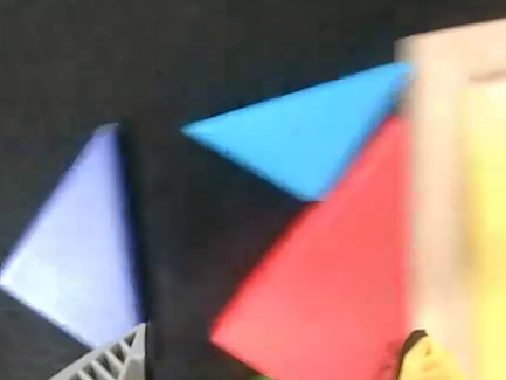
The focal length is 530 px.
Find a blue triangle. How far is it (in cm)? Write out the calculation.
Position in the image: (298, 138)
Opposite edges: (294, 93), (324, 195)
Size in pixels = sqrt((324 - 294)^2 + (195 - 93)^2) = 106 px
True size ≈ 2.4 cm
Distance from the camera = focal length * true size / size in pixels = 530 * 2.4 / 106 = 12.0 cm
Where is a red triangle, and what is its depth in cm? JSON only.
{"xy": [317, 318], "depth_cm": 12.6}
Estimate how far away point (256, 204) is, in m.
0.13
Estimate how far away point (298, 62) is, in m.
0.12
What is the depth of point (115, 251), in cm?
12.9
